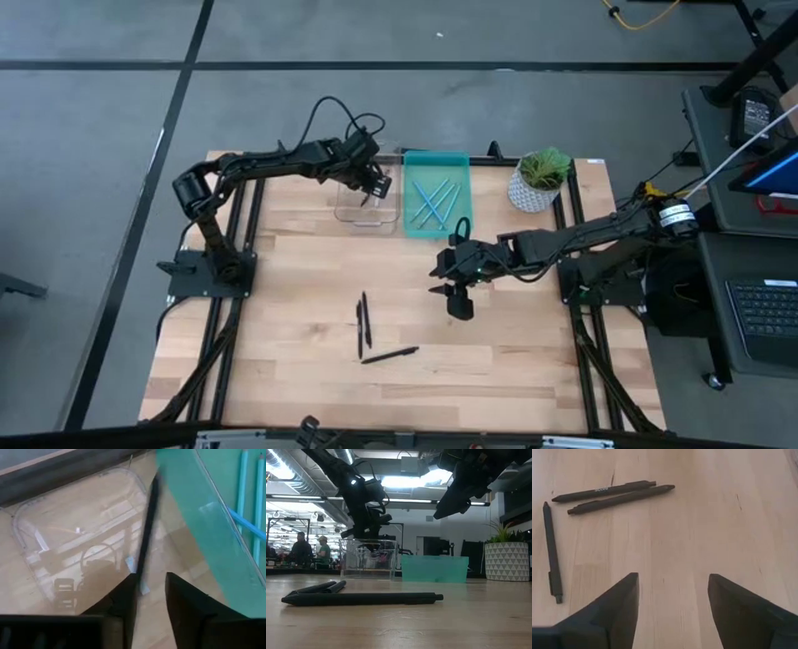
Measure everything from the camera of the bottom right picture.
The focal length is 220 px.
The z-distance from the camera to pixel (535, 523) is 287 mm.
The distance between the camera and pixel (726, 554) comes out to 256 mm.
The camera is separated from the single at (552, 553) by 263 mm.
Out of pixel (733, 635) and pixel (695, 524), closest to the camera is pixel (733, 635).
The range from the camera to pixel (731, 599) is 79 mm.
